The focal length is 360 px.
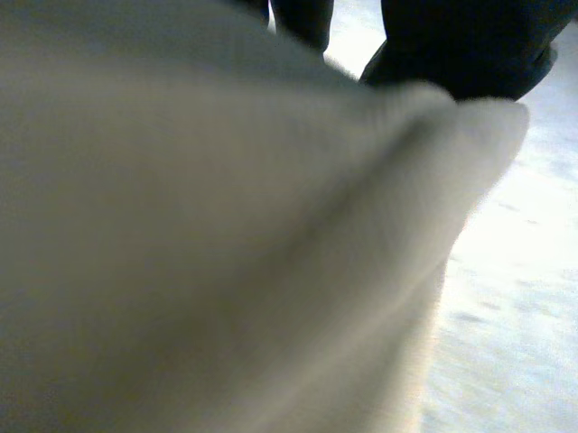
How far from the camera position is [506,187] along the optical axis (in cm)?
82.9

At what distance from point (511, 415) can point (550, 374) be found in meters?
0.125

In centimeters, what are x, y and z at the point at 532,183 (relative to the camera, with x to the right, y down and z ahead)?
(59.0, -8.8, 85.5)

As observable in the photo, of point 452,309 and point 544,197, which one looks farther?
point 544,197

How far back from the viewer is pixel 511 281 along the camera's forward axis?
71.6 centimetres

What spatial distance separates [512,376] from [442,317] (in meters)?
0.157

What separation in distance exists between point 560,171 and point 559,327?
16.67 inches

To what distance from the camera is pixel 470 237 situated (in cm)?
73.8

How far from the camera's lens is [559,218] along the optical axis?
0.826m

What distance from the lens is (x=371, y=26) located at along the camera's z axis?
1.105 metres

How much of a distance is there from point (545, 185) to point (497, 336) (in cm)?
44.1

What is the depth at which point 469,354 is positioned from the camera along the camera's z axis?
628 mm

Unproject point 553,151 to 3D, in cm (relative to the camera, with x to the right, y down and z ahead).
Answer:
(69.5, -18.1, 92.6)

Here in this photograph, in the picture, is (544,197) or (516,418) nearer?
(516,418)

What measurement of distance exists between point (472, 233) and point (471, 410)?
342 mm

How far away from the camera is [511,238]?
0.764 metres

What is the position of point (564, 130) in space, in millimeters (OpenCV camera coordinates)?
(761, -248, 976)

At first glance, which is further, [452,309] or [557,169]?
[557,169]

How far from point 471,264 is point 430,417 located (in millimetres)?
305

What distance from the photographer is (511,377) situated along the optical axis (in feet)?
2.061

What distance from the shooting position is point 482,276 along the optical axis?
705 mm
